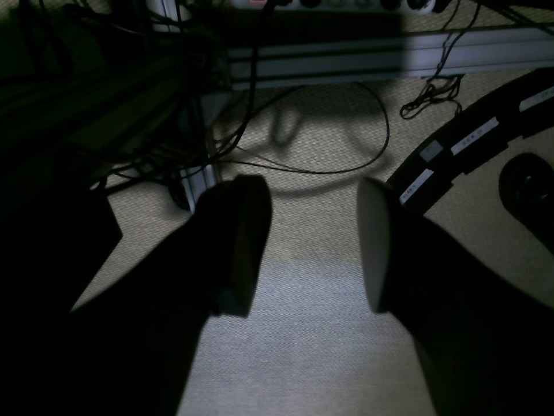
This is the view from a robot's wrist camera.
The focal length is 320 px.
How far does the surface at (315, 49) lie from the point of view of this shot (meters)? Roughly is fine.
Approximately 0.46 meters.
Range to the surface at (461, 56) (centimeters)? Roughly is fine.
Roughly 47 centimeters.
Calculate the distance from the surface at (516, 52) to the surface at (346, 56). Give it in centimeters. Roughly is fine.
~27 centimeters
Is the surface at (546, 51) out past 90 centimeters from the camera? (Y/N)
N
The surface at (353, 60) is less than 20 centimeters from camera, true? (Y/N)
N
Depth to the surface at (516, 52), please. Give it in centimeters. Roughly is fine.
The depth is 47 centimeters.
